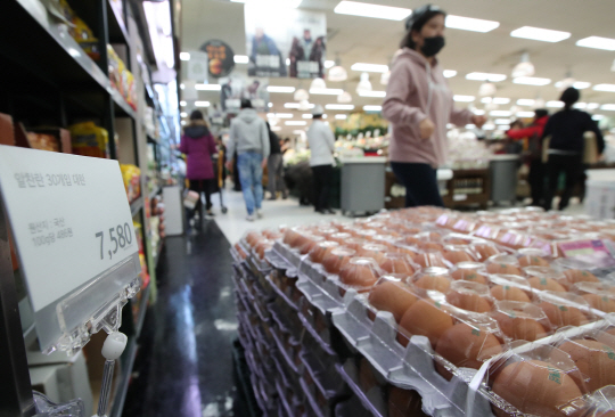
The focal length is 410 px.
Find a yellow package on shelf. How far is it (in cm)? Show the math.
Pixel: (90, 140)
Edges: (68, 128), (108, 152)
Span in pixels = sqrt((108 - 68)^2 + (152 - 128)^2) = 47 px
Actual span: about 19.5 cm
Distance = focal length * actual span / span in pixels = 410 * 19.5 / 47 = 170.1 cm
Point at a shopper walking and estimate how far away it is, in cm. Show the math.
Pixel: (421, 107)
Edges: (419, 205), (424, 7)
Span in pixels = sqrt((424 - 419)^2 + (205 - 7)^2) = 198 px
Actual span: about 115.7 cm
Distance = focal length * actual span / span in pixels = 410 * 115.7 / 198 = 239.6 cm
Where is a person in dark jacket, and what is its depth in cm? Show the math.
Pixel: (567, 146)
Edges: (559, 209), (577, 90)
Span in pixels = sqrt((577 - 559)^2 + (209 - 90)^2) = 120 px
Actual span: about 130.9 cm
Distance = focal length * actual span / span in pixels = 410 * 130.9 / 120 = 447.2 cm
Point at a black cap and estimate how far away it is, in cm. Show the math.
Pixel: (423, 16)
Edges: (406, 26), (439, 7)
Span in pixels = sqrt((439 - 406)^2 + (26 - 7)^2) = 38 px
Actual span: about 21.3 cm
Distance = focal length * actual span / span in pixels = 410 * 21.3 / 38 = 229.8 cm
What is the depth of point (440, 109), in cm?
248.2
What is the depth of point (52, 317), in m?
0.654
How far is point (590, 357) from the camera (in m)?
0.849
